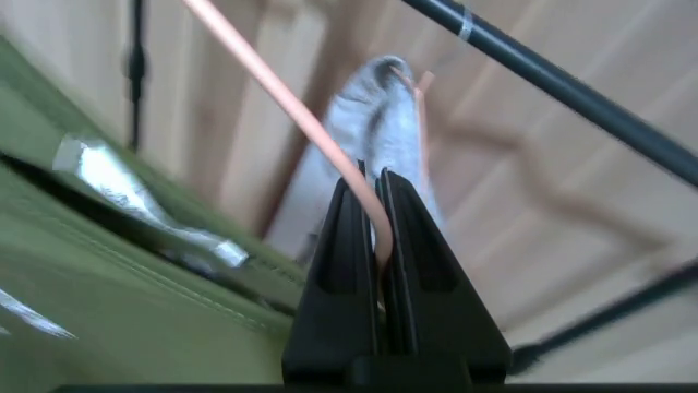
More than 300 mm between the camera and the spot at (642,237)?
Yes

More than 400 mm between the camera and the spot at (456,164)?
Yes

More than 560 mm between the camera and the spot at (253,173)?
Yes

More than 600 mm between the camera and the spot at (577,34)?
No

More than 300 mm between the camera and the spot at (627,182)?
Yes

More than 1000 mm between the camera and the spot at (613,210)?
No

